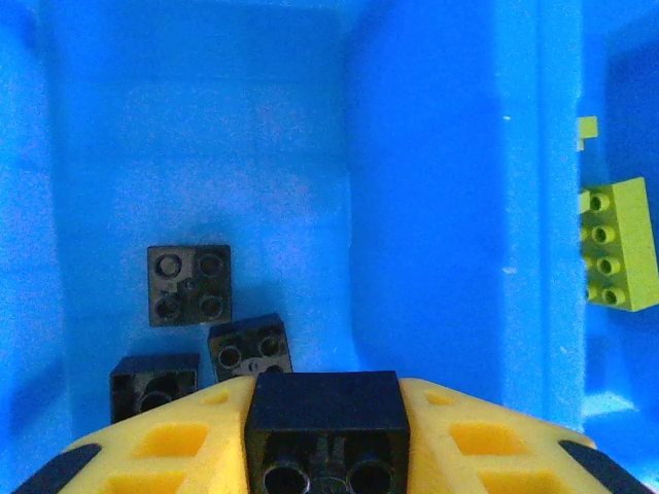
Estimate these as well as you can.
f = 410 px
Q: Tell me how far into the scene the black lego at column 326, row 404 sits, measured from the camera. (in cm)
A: 8.0
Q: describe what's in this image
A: A yellow gripper holds a black toy brick over a blue bin with more black bricks in it, while lime green pieces sit in a neighboring blue compartment.
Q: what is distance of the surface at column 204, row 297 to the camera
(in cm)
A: 16.1
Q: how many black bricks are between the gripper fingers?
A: There is one black brick between the gripper fingers.
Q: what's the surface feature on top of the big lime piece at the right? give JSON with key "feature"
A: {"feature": "round studs"}
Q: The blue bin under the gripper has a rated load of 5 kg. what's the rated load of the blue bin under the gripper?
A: The blue bin's rated load is 5 kg.
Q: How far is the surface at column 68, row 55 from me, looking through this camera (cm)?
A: 16.2
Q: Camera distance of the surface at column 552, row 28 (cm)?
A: 9.0
